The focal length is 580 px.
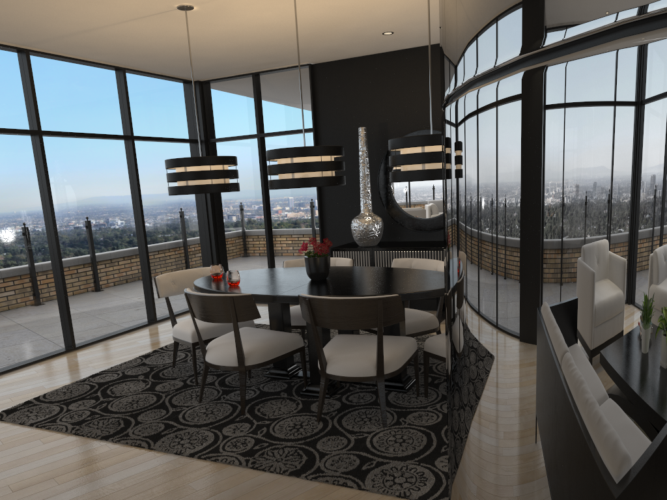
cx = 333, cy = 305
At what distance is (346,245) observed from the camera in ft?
20.4

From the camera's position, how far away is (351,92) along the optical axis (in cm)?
622

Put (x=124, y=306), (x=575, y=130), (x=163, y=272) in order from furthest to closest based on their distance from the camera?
1. (x=163, y=272)
2. (x=124, y=306)
3. (x=575, y=130)

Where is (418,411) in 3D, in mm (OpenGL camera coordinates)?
(527, -662, -3565)

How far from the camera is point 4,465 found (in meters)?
3.21

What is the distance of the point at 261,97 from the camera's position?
264 inches

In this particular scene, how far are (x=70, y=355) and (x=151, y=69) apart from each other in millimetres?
3137

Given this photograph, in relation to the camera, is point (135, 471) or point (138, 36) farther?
point (138, 36)

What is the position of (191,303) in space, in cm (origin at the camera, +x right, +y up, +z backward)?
(-92, 1, -374)

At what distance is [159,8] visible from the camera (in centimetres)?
413

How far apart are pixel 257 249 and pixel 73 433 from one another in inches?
155

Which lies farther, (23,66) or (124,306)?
(124,306)

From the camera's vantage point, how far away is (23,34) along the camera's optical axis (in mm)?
4579

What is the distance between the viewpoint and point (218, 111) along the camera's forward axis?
22.9 feet

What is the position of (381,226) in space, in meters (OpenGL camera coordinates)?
(0.50, 0.82, -5.99)

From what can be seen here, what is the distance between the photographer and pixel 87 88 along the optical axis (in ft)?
18.5

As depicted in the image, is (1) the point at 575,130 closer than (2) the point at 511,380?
Yes

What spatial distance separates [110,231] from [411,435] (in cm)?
415

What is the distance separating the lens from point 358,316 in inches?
128

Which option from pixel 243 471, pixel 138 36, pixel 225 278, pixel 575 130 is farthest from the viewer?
pixel 138 36

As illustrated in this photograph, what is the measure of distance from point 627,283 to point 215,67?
666 centimetres

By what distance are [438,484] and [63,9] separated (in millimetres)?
3990

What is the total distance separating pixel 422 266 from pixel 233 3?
2.38 metres
